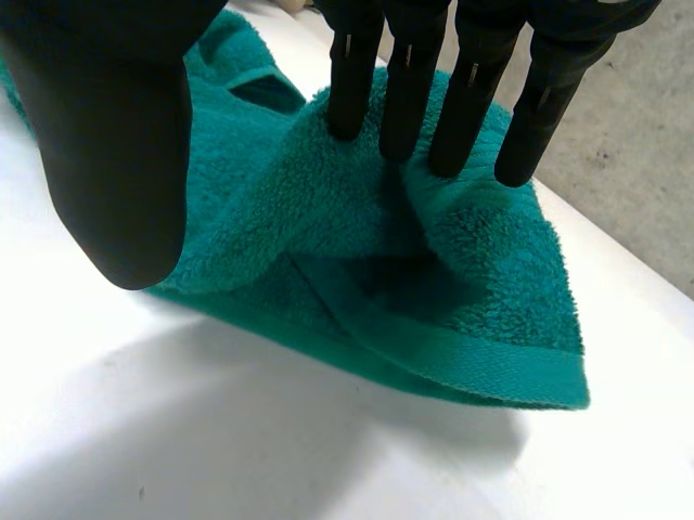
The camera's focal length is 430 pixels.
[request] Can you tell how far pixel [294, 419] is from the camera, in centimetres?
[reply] The camera is 15.6 cm from pixel [294, 419].
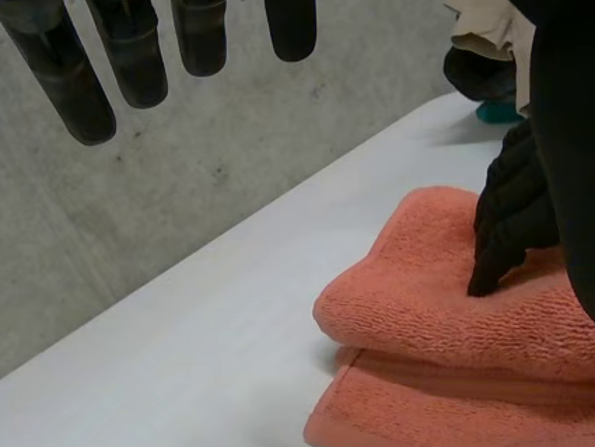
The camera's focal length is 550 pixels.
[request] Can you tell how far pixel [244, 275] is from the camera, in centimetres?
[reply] The camera is 58.0 cm from pixel [244, 275].
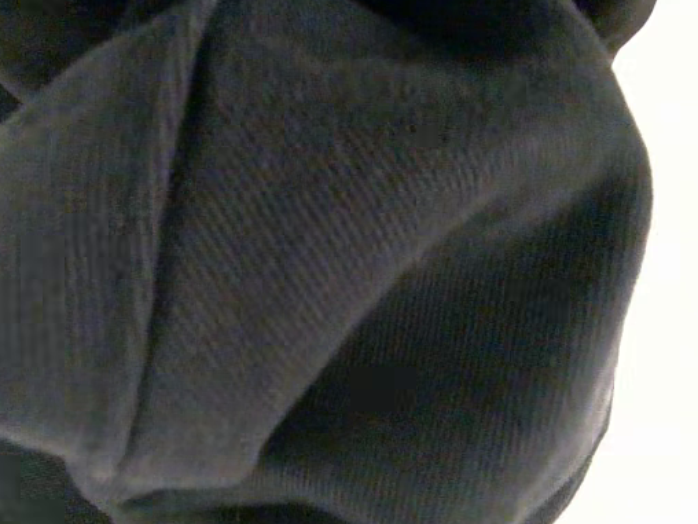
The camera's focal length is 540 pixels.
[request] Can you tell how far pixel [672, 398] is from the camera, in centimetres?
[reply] The camera is 45.6 cm from pixel [672, 398].
